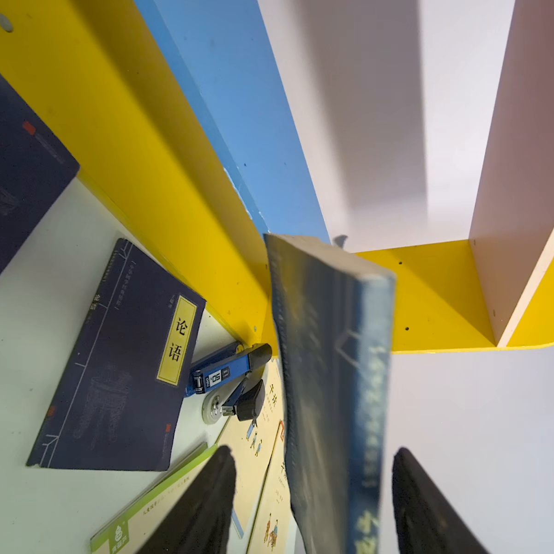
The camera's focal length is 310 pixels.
the dark navy book at pixel <112, 414> left-right relation to gripper ... left
jaw tips to the dark navy book at pixel <112, 414> forward along the gripper's axis (cm) ... 14.0
